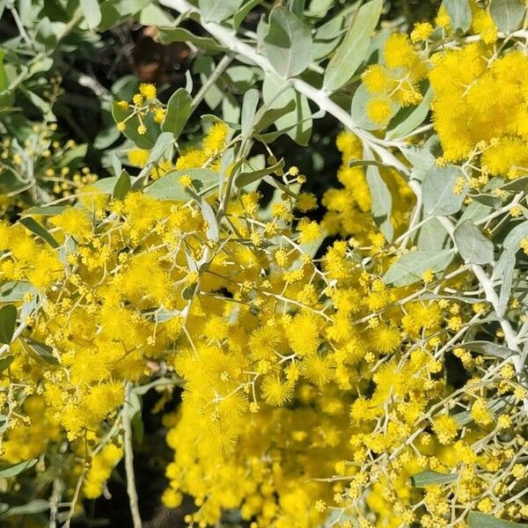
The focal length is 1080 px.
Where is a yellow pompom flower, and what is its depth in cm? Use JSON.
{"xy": [399, 51], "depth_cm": 33.1}
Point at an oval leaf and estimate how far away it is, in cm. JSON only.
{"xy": [176, 187], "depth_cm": 33.2}
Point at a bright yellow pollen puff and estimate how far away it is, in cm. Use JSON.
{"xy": [75, 223], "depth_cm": 32.7}
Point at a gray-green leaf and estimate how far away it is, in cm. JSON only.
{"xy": [379, 199], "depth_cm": 38.0}
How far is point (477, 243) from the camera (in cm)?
32.4
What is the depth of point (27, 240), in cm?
34.3
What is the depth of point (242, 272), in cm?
33.0
